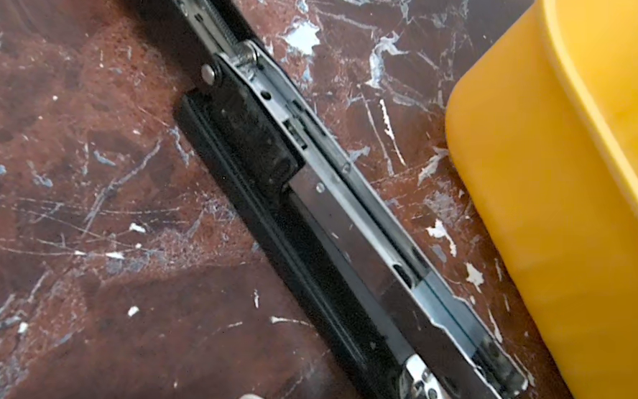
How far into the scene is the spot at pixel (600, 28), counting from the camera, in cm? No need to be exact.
about 28 cm
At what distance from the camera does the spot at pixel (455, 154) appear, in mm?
about 242 mm
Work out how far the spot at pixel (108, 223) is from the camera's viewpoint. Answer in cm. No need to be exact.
about 14 cm
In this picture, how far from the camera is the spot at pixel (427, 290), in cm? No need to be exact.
about 16 cm
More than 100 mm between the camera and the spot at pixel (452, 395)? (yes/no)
yes
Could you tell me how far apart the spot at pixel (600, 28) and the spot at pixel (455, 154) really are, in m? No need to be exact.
about 0.10 m
